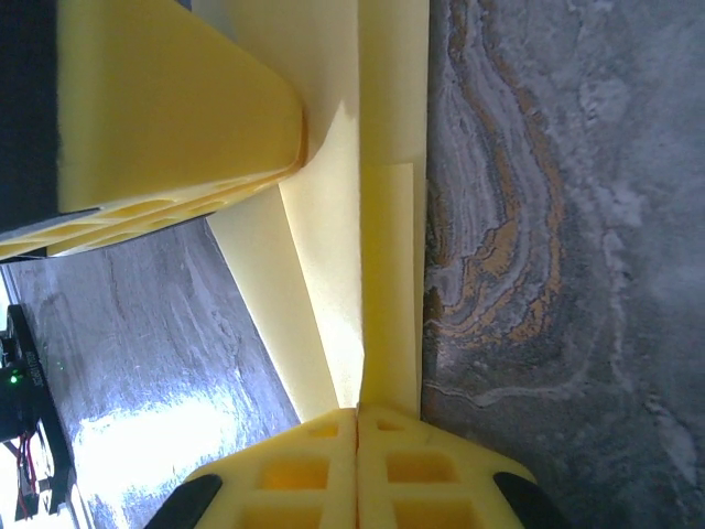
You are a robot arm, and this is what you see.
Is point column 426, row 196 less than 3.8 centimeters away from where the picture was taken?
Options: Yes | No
No
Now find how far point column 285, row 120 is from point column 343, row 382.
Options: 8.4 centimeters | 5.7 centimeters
5.7 centimeters
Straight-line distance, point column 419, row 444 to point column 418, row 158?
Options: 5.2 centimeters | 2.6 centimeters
5.2 centimeters
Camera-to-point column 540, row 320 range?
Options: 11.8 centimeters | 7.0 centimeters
7.0 centimeters
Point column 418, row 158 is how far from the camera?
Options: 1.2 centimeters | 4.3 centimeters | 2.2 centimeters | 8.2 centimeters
8.2 centimeters
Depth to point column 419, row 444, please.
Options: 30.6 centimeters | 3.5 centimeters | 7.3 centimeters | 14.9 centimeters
7.3 centimeters
